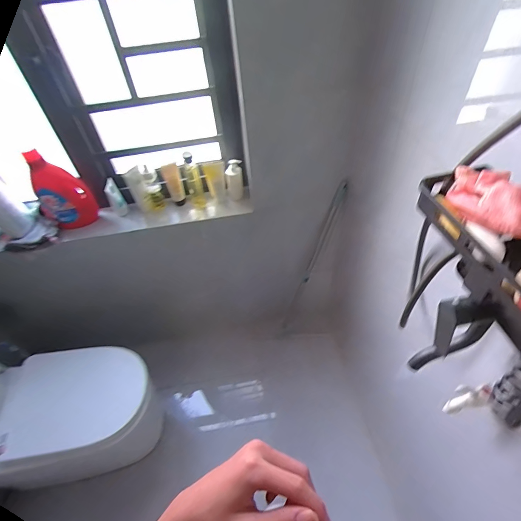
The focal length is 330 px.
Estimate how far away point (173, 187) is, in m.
1.192
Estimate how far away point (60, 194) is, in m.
1.056
